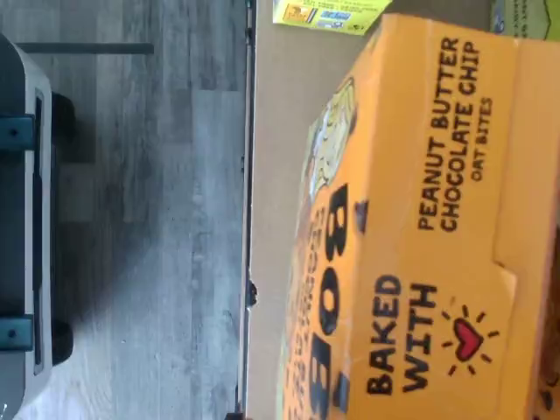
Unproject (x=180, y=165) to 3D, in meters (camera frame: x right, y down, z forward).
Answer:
(-0.199, -0.100, 0.983)

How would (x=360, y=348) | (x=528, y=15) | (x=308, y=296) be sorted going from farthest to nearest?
(x=528, y=15), (x=308, y=296), (x=360, y=348)

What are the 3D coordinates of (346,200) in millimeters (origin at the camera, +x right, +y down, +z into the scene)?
(16, -5, 140)

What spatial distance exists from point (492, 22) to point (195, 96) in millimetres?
772

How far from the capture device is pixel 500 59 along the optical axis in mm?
129

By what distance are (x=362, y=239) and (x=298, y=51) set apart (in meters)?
0.173

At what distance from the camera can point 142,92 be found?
0.978 metres

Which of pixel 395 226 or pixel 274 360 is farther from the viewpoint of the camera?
pixel 274 360

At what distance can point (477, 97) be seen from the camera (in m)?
0.129

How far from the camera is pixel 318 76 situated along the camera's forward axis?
0.274 metres

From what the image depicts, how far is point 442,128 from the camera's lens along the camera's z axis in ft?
0.421

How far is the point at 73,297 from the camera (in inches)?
37.83

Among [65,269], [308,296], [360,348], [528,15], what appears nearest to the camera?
[360,348]

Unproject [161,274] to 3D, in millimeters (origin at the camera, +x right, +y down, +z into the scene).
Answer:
(-233, 101, 976)

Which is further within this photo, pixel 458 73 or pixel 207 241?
pixel 207 241

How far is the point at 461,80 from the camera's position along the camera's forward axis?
12.9 centimetres

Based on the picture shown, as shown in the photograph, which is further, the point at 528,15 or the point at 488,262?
the point at 528,15

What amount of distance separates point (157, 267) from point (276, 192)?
2.456ft

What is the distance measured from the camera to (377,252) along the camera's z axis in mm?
127

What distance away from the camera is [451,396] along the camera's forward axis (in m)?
0.129

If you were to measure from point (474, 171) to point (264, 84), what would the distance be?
165 millimetres

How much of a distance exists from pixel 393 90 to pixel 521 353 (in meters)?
0.071

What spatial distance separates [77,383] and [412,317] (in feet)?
3.167
